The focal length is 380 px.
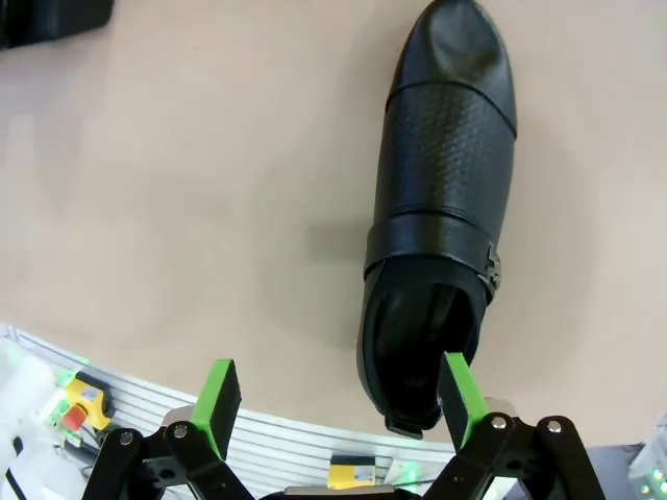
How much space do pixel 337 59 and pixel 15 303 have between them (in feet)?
1.529

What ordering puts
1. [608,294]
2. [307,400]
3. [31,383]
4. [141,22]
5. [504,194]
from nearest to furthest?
1. [504,194]
2. [141,22]
3. [608,294]
4. [307,400]
5. [31,383]

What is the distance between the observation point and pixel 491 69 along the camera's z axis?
0.607ft

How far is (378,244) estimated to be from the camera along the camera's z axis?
0.192 metres

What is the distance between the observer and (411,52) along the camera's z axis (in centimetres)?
19.3

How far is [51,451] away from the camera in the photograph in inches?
21.50

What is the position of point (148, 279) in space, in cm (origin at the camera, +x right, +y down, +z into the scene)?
(-16.4, 2.0, 30.9)

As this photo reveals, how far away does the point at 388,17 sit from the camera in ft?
0.689

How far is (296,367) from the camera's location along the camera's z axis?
1.066 ft

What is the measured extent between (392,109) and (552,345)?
24.2 centimetres

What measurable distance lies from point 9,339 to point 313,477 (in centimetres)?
69.2

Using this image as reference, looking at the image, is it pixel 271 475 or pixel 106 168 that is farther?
pixel 271 475

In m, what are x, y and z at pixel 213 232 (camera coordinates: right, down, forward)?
(-0.093, -0.019, 0.284)

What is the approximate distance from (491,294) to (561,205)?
0.380 ft

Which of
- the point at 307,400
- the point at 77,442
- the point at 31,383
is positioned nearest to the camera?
the point at 307,400

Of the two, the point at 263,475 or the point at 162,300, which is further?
the point at 263,475

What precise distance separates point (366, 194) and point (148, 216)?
0.177 meters

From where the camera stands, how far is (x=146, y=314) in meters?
0.324

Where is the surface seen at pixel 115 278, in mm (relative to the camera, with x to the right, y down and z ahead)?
(-204, 20, 314)

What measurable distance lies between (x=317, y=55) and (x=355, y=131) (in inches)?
2.29

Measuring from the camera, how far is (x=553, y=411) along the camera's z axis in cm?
31.8

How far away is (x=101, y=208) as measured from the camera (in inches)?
11.33

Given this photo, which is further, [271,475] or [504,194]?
[271,475]
